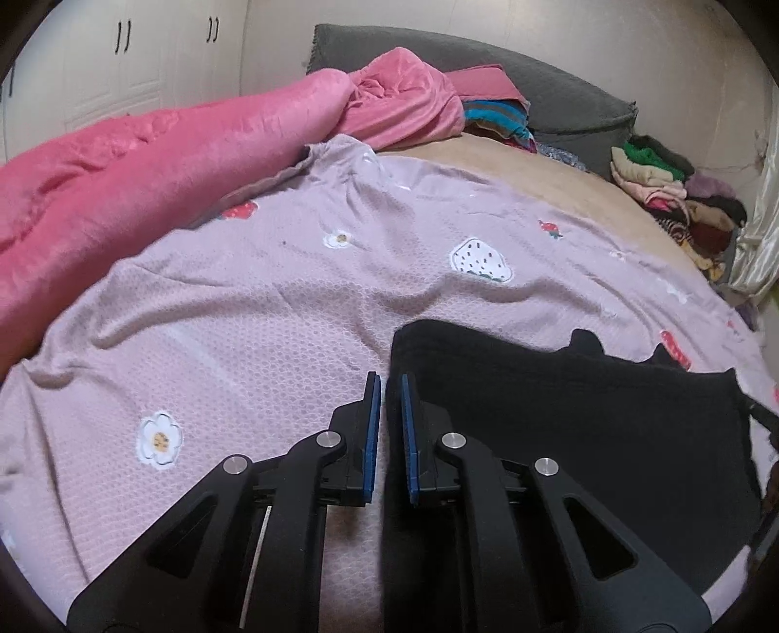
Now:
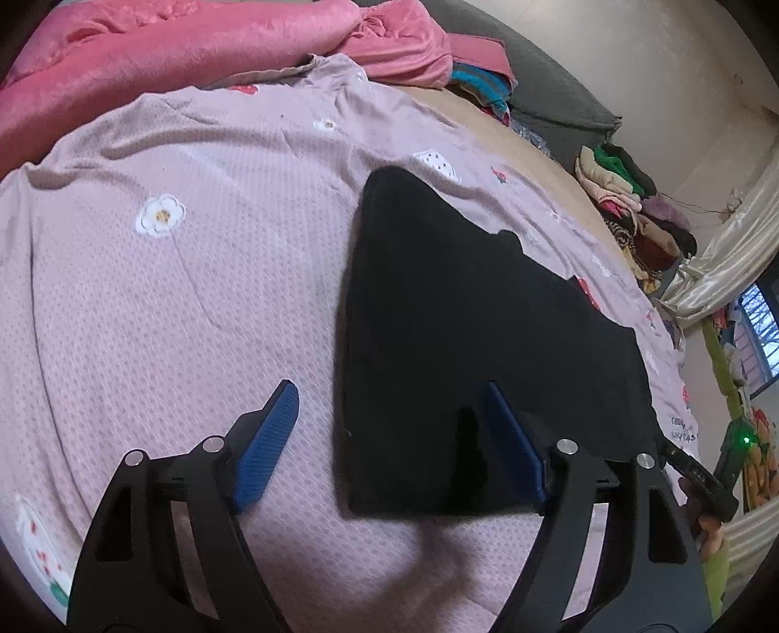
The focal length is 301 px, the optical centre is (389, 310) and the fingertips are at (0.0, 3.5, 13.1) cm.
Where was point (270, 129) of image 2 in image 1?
[260, 285]
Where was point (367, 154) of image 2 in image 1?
[387, 295]
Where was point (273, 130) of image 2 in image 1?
[264, 287]
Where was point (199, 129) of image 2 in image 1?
[181, 304]
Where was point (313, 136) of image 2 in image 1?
[313, 285]
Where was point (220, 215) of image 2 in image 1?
[222, 435]
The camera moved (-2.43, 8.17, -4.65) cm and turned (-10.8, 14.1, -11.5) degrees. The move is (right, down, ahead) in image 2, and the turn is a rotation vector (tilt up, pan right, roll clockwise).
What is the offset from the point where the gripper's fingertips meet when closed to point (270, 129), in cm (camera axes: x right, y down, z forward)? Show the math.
Same point in image 1: (260, 285)
Lens distortion: too large to triangulate
Depth by eye: about 20.9 cm
Right of the camera: about -10.2 cm
Down from the camera: about -15.5 cm
From the fingertips = (right, down, depth) - fingertips = (-10.2, -15.5, 20.9) - (0.0, 3.5, 13.1) = (-10.2, -19.0, 7.8) cm
If I closed now, would that point be between the fingertips? no
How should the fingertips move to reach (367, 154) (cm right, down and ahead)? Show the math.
Same point in image 1: (387, 295)
Lens distortion: too large to triangulate
Depth by eye: about 23.0 cm
Right of the camera: about -1.8 cm
Down from the camera: about -13.2 cm
From the fingertips = (right, down, depth) - fingertips = (-1.8, -13.2, 23.0) - (0.0, 3.5, 13.1) = (-1.8, -16.7, 9.9) cm
If I closed now, would that point be between the fingertips? no
